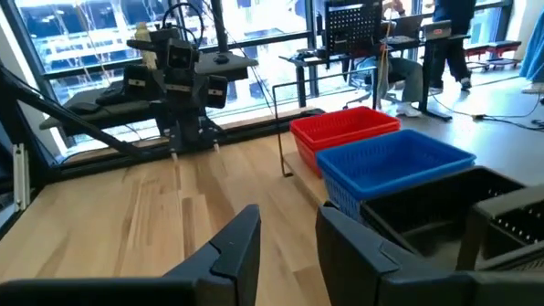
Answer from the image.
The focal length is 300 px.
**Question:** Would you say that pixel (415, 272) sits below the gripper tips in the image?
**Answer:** yes

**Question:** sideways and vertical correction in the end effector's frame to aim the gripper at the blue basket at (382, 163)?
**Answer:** right 17 cm / down 10 cm

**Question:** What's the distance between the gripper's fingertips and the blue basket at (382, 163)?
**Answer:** about 37 cm

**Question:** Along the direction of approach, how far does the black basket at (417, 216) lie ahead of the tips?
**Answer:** about 19 cm

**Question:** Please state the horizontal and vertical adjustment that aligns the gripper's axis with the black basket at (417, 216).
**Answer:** right 16 cm / down 11 cm

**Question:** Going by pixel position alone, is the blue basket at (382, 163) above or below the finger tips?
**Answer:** above

